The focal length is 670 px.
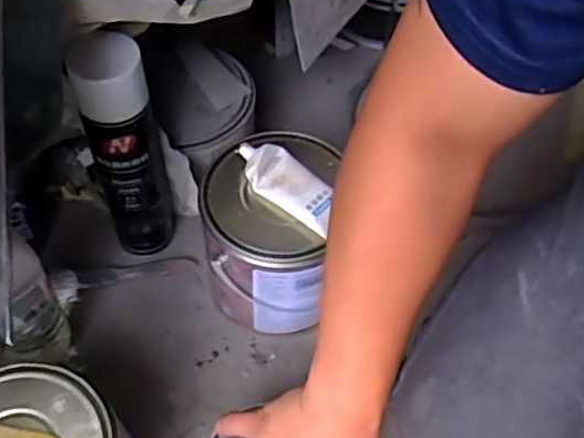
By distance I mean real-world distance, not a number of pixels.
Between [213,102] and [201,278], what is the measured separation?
20.0 centimetres

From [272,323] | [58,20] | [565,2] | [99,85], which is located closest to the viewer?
[565,2]

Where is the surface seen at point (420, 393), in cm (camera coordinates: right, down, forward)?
(7.9, 10.7, 40.9)

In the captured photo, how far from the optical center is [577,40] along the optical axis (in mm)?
294

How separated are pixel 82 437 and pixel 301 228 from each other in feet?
0.846

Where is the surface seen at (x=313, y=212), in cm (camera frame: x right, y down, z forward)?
(1.9, -0.6, 60.9)

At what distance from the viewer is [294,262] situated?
60.3 cm

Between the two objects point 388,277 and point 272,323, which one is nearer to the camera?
point 388,277

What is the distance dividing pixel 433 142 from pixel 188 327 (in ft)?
1.445

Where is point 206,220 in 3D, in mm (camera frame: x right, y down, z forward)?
(-79, 1, 618)

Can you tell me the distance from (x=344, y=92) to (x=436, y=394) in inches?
25.20

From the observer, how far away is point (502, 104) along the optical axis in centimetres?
33.8

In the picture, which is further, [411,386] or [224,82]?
[224,82]

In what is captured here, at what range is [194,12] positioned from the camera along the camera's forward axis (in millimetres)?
554

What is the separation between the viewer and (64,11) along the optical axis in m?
0.504

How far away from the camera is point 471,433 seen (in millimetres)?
375

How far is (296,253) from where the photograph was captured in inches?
23.56

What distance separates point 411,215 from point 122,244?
1.462ft

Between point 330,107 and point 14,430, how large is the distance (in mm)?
627

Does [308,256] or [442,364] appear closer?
[442,364]

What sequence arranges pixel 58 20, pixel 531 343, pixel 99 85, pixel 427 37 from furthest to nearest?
pixel 99 85, pixel 58 20, pixel 531 343, pixel 427 37

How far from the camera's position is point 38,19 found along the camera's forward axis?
1.573 ft

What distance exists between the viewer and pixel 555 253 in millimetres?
402
